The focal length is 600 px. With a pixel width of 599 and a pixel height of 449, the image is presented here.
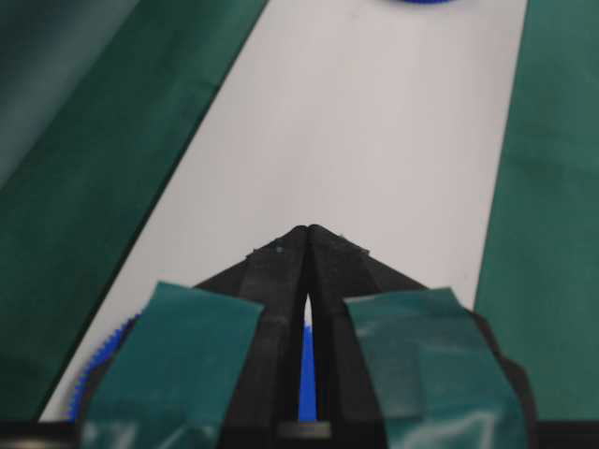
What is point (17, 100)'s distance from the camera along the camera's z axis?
0.400 meters

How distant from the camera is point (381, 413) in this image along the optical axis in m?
0.069

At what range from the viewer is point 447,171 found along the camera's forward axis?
0.384 meters

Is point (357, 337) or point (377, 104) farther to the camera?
point (377, 104)

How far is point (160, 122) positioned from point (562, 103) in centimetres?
28.5

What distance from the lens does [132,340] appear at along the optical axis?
0.262ft

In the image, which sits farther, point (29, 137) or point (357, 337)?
point (29, 137)

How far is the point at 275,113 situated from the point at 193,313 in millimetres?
336

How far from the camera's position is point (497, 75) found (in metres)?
0.433

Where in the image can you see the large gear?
(307, 373)

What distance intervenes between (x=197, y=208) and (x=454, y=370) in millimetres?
305

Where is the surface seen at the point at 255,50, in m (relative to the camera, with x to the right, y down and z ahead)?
(-0.024, -0.127, 0.447)

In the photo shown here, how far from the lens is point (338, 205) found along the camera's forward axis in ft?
1.212

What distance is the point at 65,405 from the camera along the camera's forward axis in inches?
11.90

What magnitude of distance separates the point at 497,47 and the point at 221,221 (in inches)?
10.02

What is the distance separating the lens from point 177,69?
0.440 m

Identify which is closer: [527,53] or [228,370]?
[228,370]

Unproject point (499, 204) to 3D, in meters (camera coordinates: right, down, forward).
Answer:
(0.132, -0.010, 0.374)
